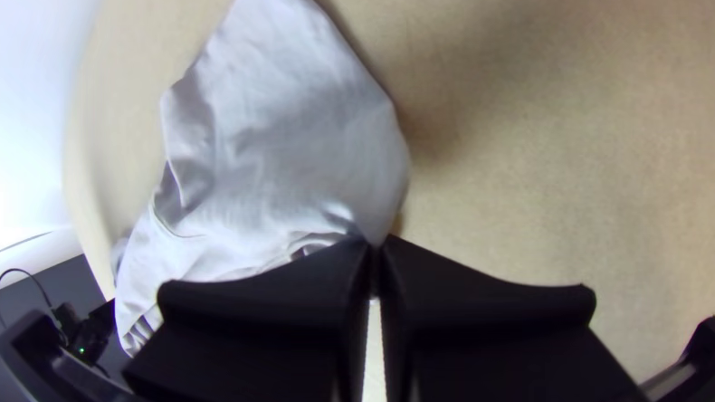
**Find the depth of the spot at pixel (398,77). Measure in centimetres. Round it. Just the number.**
13

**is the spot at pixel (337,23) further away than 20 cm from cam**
no

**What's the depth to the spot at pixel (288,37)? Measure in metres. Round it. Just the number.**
0.14

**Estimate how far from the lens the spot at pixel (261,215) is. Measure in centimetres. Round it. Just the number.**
16

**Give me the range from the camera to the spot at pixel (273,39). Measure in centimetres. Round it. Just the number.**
14

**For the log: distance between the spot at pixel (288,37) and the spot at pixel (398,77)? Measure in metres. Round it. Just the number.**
0.06

